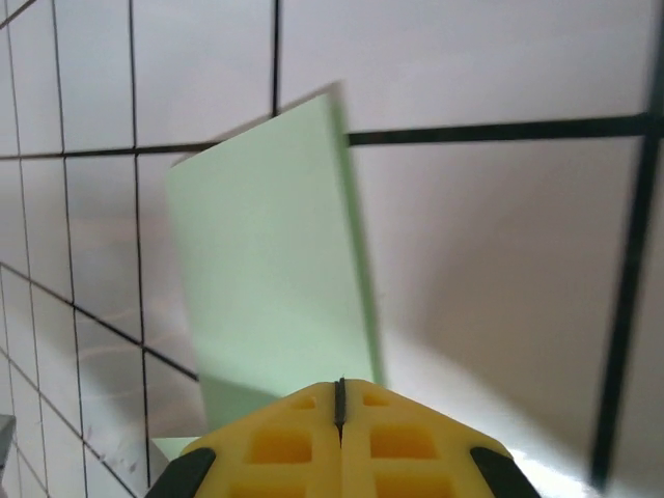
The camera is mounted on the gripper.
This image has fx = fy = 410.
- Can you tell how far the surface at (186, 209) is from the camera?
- 17.3cm.
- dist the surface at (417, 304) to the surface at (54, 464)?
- 39.3cm.
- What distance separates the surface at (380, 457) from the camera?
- 7.2cm.
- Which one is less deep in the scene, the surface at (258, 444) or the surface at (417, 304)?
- The surface at (258, 444).
